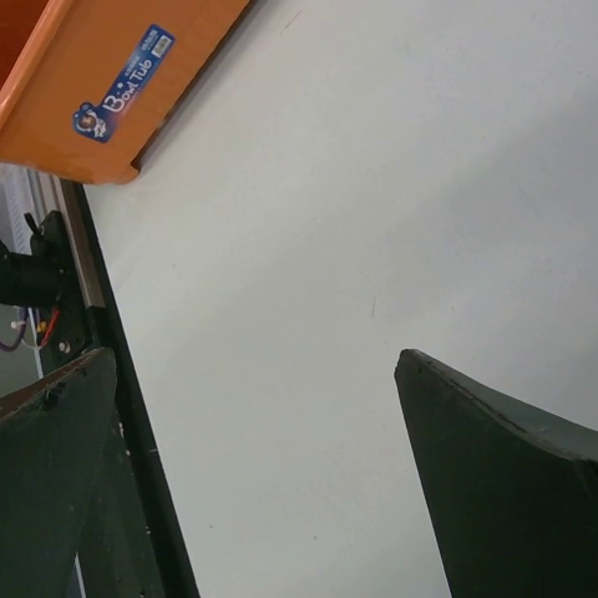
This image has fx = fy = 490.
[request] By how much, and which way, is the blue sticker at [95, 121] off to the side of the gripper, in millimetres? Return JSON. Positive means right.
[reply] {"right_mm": -153}
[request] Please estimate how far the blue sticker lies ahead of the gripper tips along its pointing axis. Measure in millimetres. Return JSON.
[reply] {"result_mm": 337}
